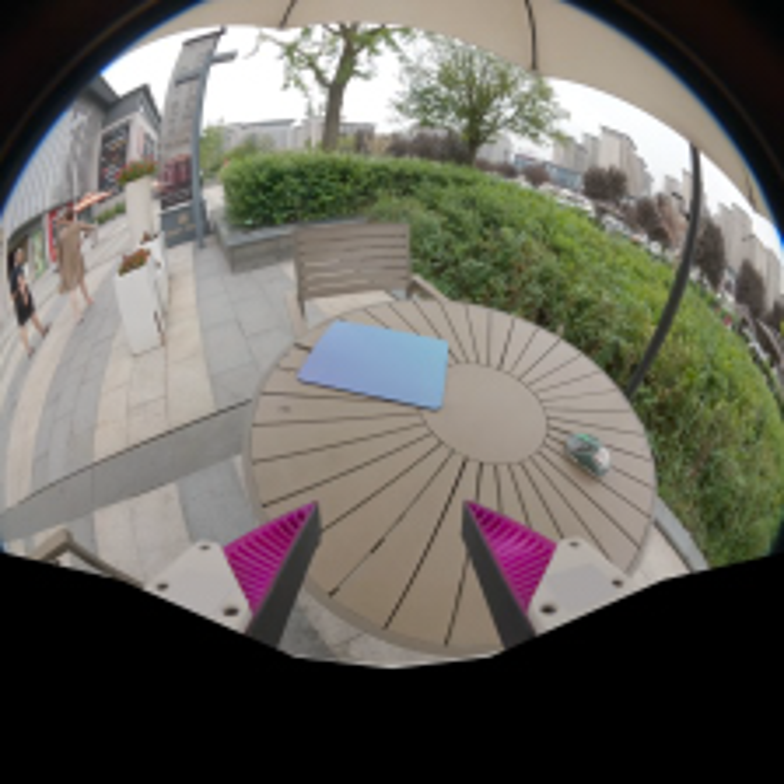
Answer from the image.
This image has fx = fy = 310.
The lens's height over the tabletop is 0.368 meters.
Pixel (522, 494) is 0.000 meters above the tabletop.
